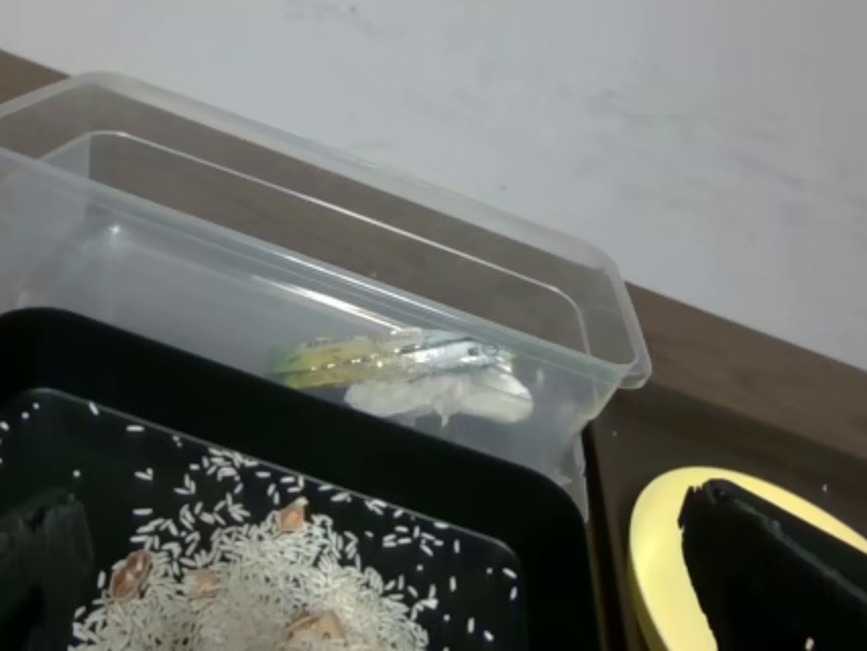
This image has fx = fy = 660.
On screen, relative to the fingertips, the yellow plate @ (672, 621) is lower.
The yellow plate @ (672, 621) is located 27.1 centimeters from the end effector's fingertips.
